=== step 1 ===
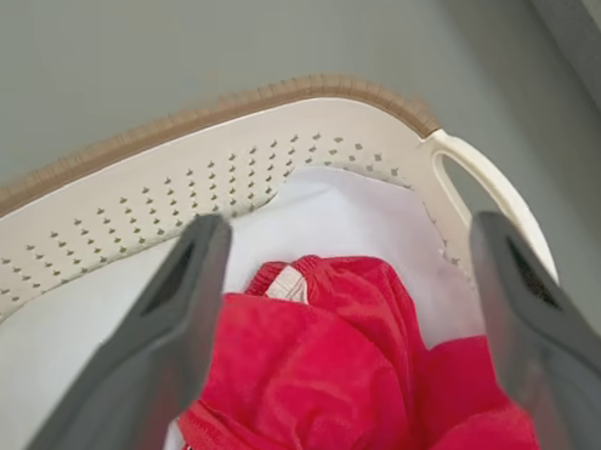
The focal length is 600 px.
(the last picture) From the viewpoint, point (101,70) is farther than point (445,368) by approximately 113 millimetres.
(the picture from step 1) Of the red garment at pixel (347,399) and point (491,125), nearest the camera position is the red garment at pixel (347,399).
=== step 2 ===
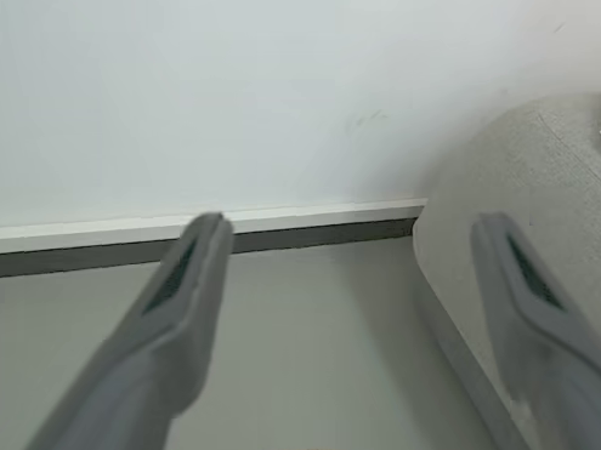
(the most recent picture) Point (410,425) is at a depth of 667 millimetres.
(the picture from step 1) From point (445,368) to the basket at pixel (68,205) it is 220 millimetres.
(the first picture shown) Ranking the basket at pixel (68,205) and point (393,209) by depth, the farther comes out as point (393,209).
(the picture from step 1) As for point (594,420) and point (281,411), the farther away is point (281,411).
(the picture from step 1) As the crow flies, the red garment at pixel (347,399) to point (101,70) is 308 millimetres.
